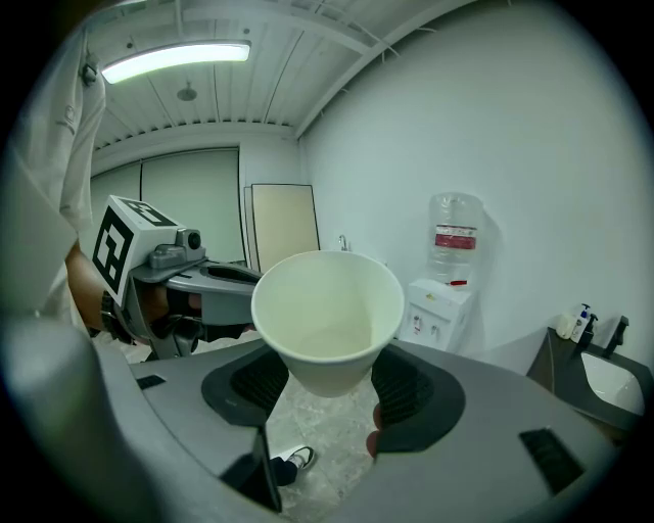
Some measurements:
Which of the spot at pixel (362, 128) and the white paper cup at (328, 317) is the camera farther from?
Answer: the spot at pixel (362, 128)
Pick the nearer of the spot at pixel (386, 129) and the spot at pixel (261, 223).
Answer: the spot at pixel (386, 129)
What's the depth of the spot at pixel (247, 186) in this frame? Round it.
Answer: roughly 2.0 metres
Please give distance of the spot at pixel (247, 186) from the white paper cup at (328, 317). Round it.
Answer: roughly 2.6 metres
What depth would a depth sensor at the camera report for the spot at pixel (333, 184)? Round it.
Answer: roughly 1.7 metres
